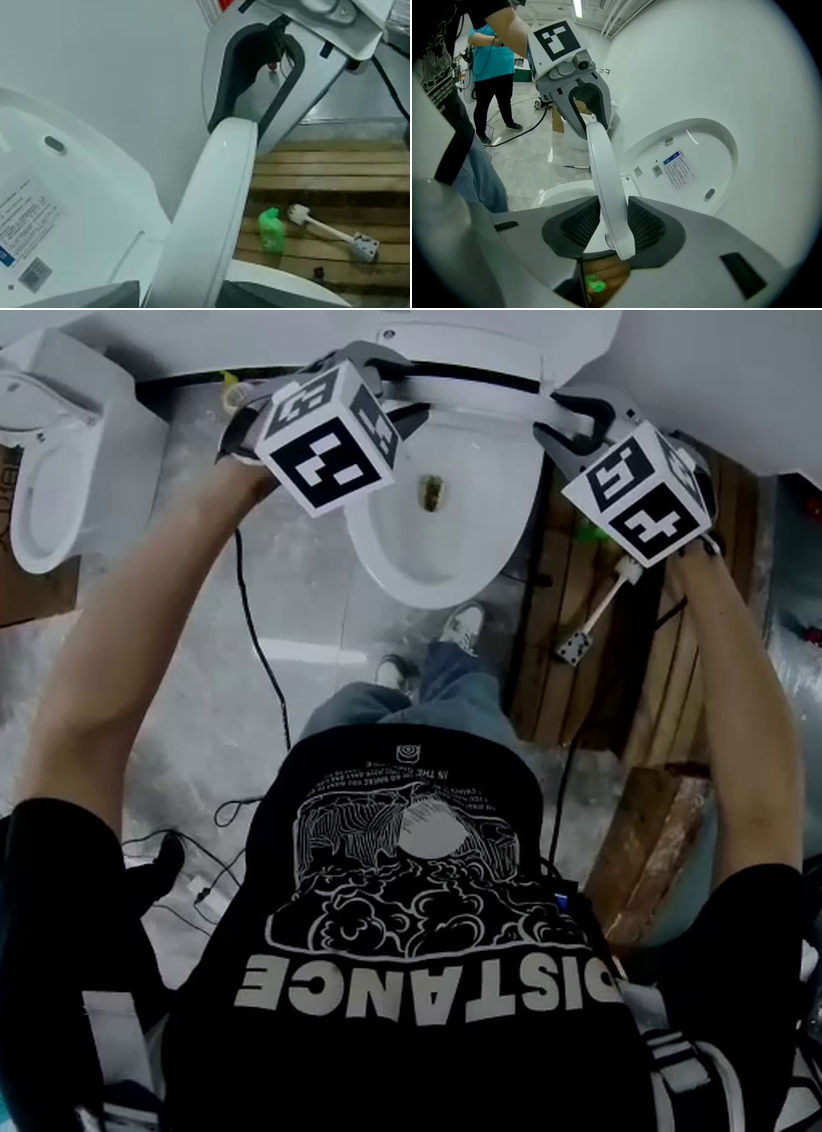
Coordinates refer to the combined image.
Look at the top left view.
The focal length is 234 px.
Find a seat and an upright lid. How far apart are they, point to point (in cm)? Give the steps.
Seat: pixel (198, 225), depth ≈ 9.6 cm
Upright lid: pixel (16, 202), depth ≈ 34.0 cm
Gap in the image plane ≈ 27.7 cm
Depth gap = 34.0 − 9.6 = 24.4 cm
Distance = √(gap in the image plane² + depth gap²) = √(27.7² + 24.4²) = 36.9 cm
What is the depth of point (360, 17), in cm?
11.2
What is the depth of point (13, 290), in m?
0.302
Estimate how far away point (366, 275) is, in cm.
64.4
